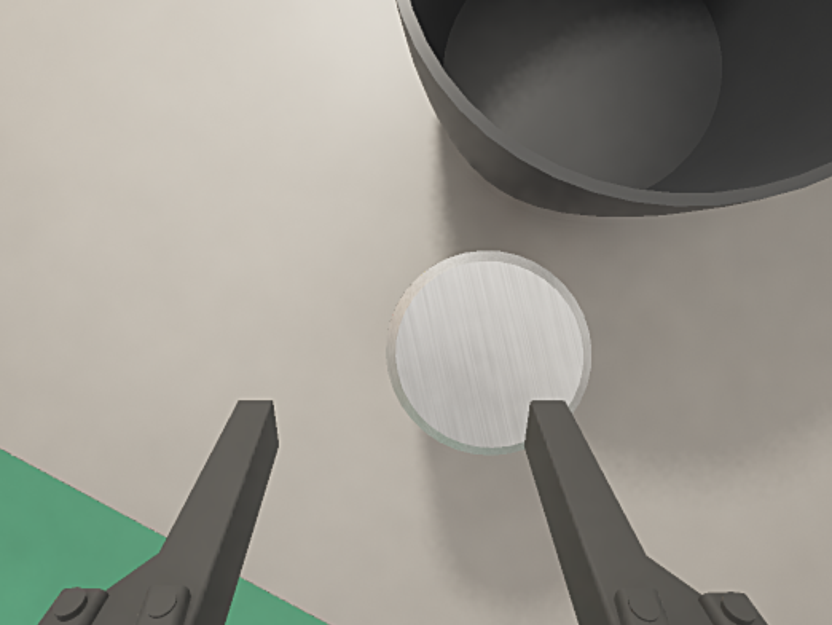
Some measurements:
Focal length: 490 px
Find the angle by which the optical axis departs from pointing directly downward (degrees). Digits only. 4
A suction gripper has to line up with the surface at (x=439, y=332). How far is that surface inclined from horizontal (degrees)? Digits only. 0
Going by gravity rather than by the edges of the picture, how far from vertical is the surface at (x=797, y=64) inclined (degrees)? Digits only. 10
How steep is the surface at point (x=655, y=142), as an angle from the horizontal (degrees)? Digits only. 0
